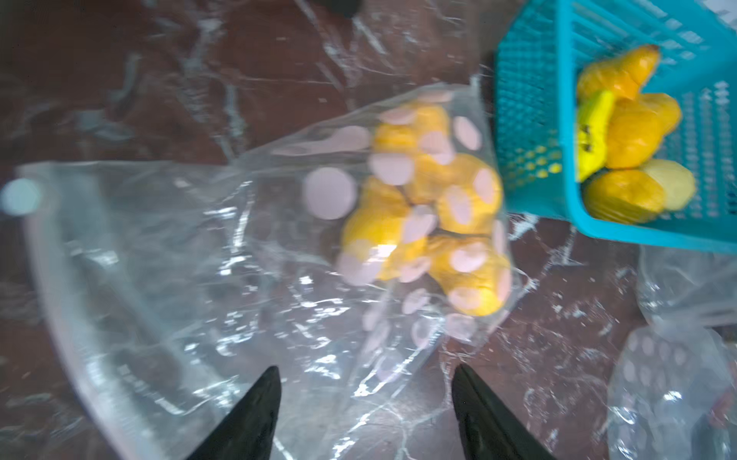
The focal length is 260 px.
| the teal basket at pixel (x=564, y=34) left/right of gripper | Right. |
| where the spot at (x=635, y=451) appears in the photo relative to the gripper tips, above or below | Below. |
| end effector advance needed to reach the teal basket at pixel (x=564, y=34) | 18.2 cm. |
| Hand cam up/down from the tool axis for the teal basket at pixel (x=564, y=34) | Up. |
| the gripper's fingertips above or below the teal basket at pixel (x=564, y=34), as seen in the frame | Below. |
